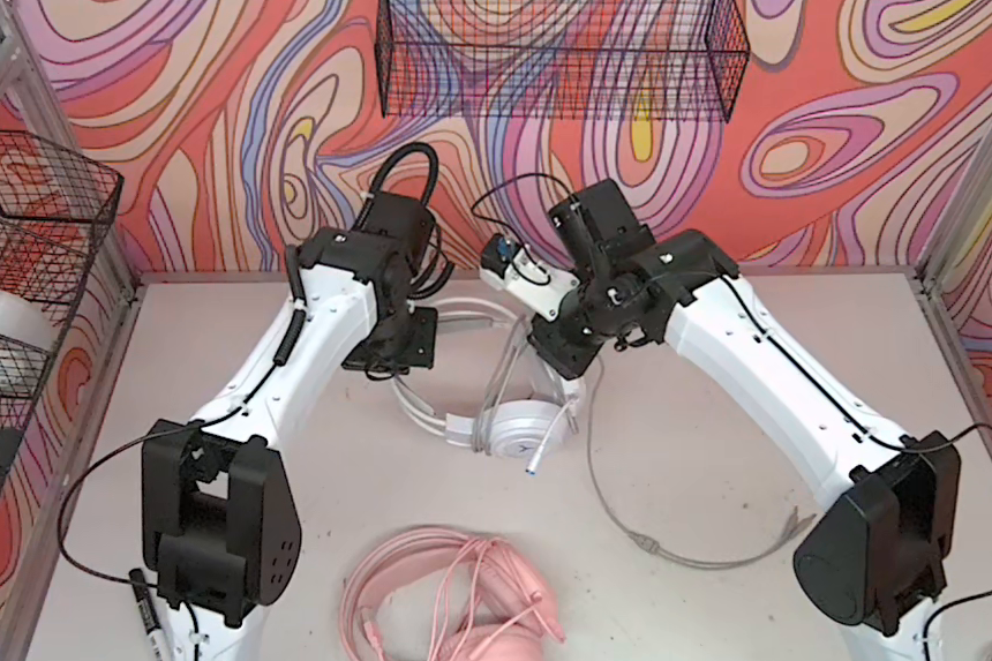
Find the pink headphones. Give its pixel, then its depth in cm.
(510, 620), 77.4 cm
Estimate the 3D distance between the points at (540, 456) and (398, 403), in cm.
17.5
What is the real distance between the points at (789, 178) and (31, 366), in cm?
96.1
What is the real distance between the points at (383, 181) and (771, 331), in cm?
38.7
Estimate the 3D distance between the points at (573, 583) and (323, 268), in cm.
46.9
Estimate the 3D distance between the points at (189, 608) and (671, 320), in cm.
40.3
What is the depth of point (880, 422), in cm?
56.9
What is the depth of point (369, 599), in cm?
87.7
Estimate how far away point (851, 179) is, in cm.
118.1
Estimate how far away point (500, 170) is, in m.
1.162
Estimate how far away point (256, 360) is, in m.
0.608
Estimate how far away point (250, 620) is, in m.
0.585
